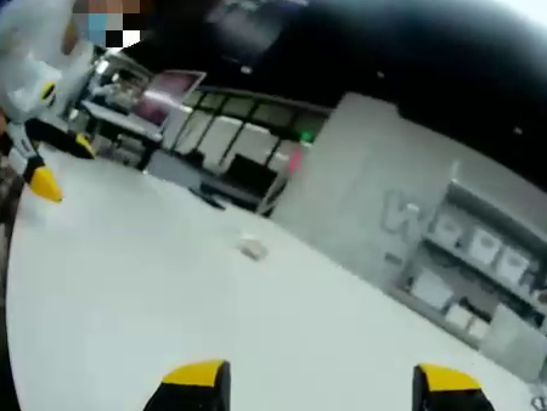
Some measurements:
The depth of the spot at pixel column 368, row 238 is 269 centimetres.
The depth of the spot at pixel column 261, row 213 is 314 centimetres.
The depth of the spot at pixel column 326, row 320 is 41 centimetres.
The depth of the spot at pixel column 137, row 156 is 304 centimetres.
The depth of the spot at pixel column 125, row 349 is 15 centimetres.
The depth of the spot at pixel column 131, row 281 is 24 centimetres.
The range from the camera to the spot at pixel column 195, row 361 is 18 centimetres.
